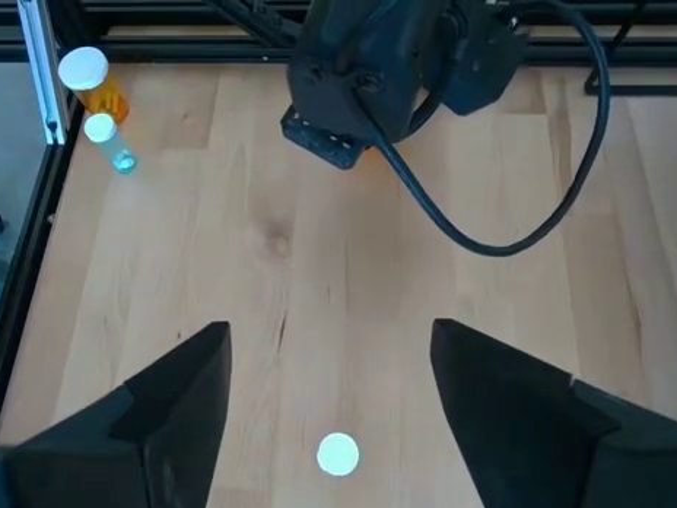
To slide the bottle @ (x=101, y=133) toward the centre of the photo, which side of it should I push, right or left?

left

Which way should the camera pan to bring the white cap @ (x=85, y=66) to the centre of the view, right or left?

left

